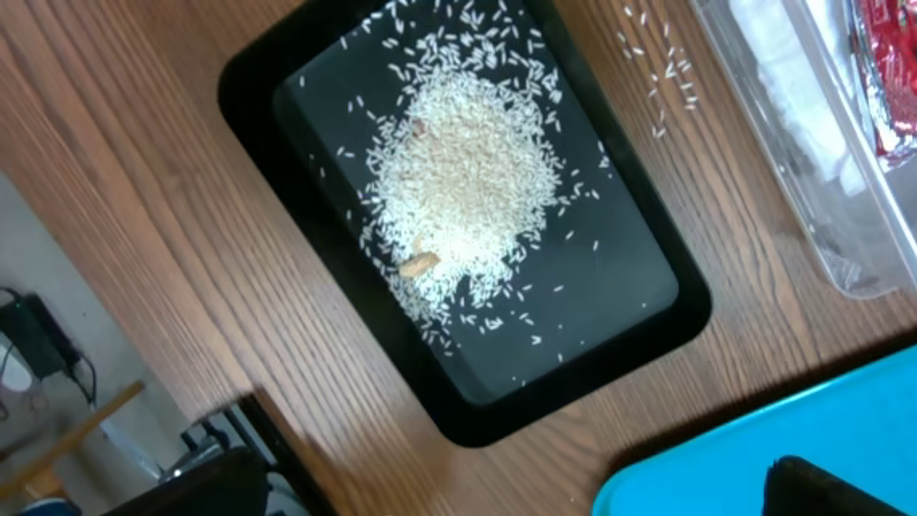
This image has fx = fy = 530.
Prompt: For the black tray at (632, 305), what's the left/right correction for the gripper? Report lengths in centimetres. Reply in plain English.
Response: Lining my fingers up with the black tray at (632, 305) takes a sideways move of 7.5 cm to the right.

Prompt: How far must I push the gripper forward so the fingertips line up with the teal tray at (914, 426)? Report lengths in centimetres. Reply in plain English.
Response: Depth-wise, along the approach, the teal tray at (914, 426) lies in front of the fingers by 20.6 cm.

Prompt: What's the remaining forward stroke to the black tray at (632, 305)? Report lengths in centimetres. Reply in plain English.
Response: Depth-wise, along the approach, the black tray at (632, 305) lies in front of the fingers by 23.6 cm.

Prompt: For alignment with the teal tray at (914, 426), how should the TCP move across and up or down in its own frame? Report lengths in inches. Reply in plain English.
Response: Aligning the claw with the teal tray at (914, 426) in the end effector's frame takes 10.6 in to the right and 6.5 in down.

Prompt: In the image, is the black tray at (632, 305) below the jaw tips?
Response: No.

